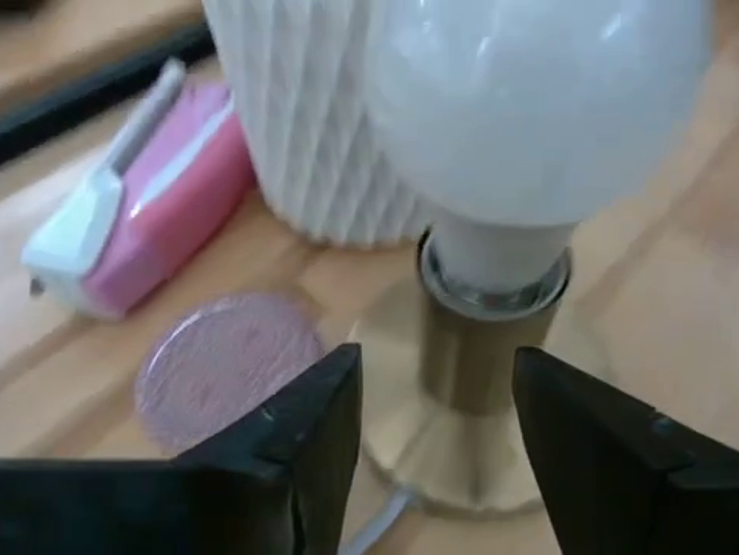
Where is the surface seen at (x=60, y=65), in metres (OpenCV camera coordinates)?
(-0.224, -0.154, 0.364)

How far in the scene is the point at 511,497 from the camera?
15.4 centimetres

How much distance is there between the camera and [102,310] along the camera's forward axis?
0.21 m

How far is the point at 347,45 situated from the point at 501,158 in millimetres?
98

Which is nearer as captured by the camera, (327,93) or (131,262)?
(327,93)

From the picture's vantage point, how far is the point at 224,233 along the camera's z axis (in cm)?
24.9

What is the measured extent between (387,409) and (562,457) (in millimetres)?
104

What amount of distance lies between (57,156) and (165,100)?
8.1 cm

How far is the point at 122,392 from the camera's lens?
0.20m

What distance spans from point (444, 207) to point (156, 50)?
0.33 metres

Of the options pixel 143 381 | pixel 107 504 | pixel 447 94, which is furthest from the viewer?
pixel 143 381

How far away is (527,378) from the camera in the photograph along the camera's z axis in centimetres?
9.3

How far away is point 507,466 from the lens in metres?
0.16

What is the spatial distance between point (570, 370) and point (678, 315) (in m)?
0.14

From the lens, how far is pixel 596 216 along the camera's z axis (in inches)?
9.44

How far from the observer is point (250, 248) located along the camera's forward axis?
0.24 meters

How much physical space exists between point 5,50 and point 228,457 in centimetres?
45.9

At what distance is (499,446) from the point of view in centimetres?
16.1

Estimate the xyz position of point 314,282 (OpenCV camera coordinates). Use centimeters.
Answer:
(-2.4, 0.2, 22.5)

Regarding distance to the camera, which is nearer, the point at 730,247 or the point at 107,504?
the point at 107,504

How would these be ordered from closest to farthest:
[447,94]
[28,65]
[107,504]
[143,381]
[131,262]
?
[107,504], [447,94], [143,381], [131,262], [28,65]

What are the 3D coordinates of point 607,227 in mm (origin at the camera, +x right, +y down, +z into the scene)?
(113, -24, 234)
